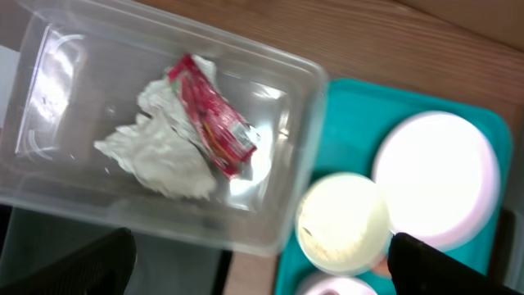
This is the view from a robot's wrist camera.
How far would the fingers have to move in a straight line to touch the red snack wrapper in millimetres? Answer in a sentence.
Measured at the fingertips, my distance to the red snack wrapper is 217 mm.
